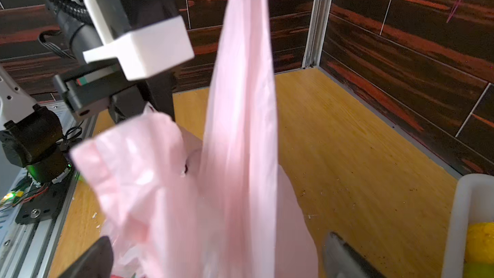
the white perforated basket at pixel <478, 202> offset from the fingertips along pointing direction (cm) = 14.7
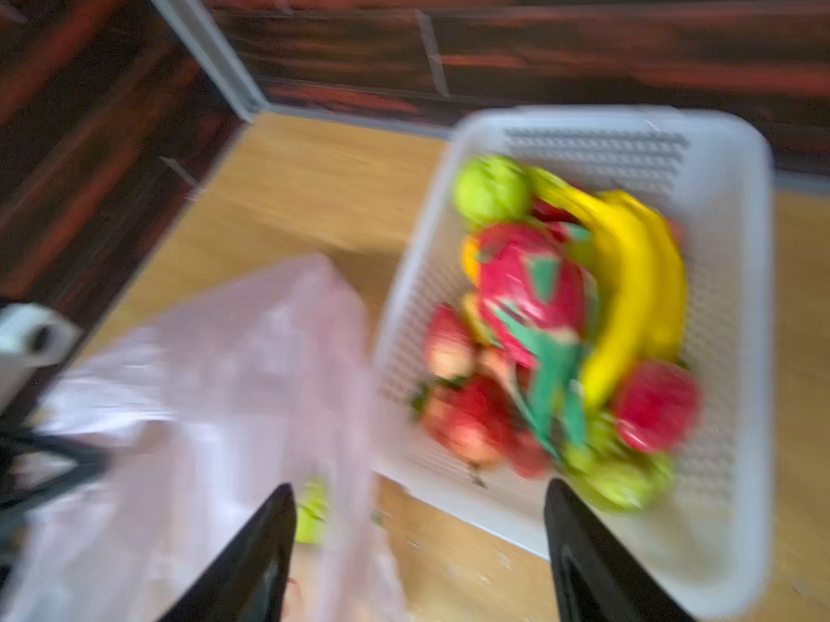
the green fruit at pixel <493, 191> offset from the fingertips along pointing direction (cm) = 26.4
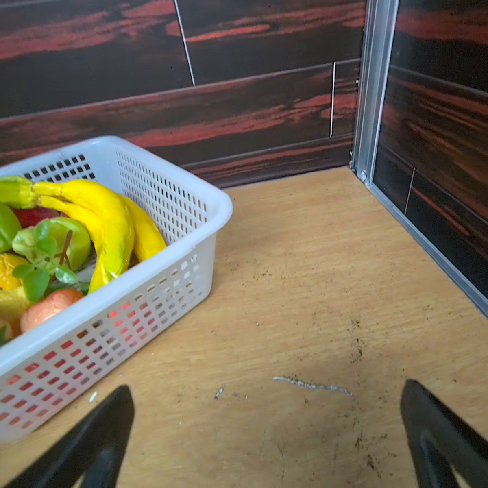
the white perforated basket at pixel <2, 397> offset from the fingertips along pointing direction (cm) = 5.2
